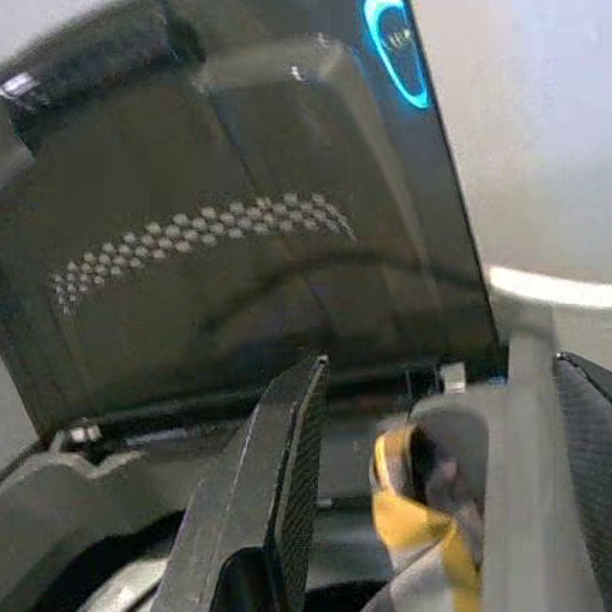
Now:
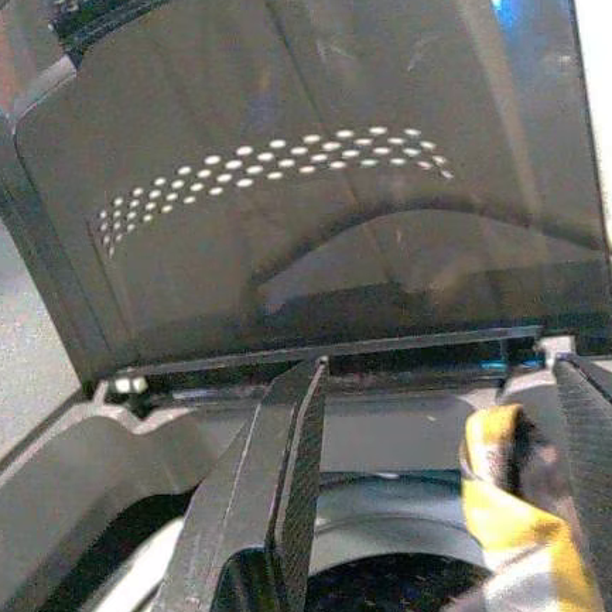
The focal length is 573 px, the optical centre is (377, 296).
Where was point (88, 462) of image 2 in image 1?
[43, 509]
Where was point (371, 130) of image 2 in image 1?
[285, 199]
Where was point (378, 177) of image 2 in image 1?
[295, 238]
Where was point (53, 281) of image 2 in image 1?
[12, 341]
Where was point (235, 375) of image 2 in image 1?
[183, 419]
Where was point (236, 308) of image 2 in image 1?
[182, 357]
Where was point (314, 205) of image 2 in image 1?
[245, 263]
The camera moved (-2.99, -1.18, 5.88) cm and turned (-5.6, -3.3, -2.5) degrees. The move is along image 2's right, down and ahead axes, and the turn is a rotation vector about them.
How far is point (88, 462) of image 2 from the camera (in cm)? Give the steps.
Match in image 1: (43, 509)
Lens distortion: small
With the camera's turn undone = (43, 509) rotated by (5.6, 3.3, 2.5) degrees = (87, 429)
Disparity in y = 429 - 462 = -33 px
Pixels from centre = 429 - 296 = 133 px
Depth = (focal length * move down - pixels from centre * move ahead) / disparity = (573 * (-1.18) - 133 * 5.88) / (-33) = (-676.14 - 782.04) / (-33) = -1458.18 / (-33) = 44.2 cm
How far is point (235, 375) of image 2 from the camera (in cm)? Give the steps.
Match in image 1: (183, 419)
Lens distortion: small
With the camera's turn undone = (183, 419) rotated by (5.6, 3.3, 2.5) degrees = (218, 352)
Disparity in y = 352 - 375 = -23 px
Pixels from centre = 352 - 296 = 56 px
Depth = (focal length * move down - pixels from centre * move ahead) / disparity = (573 * (-1.18) - 56 * 5.88) / (-23) = (-676.14 - 329.28) / (-23) = -1005.42 / (-23) = 43.7 cm
